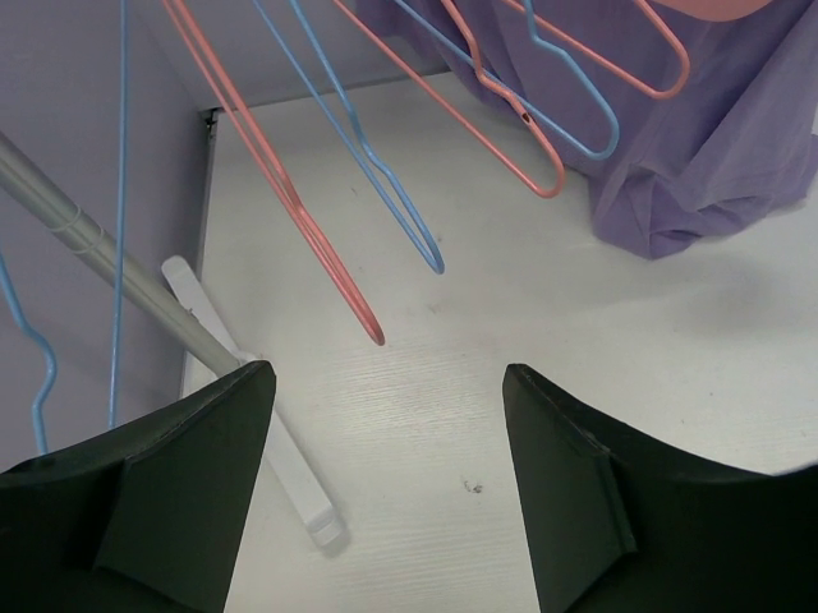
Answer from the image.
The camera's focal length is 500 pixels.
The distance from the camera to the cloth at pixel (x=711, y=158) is 42.5 centimetres.
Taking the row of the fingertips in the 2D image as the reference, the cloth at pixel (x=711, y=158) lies above it.
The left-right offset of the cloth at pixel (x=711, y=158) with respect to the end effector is 26.9 centimetres right.
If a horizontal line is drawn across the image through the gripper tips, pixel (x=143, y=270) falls above it.
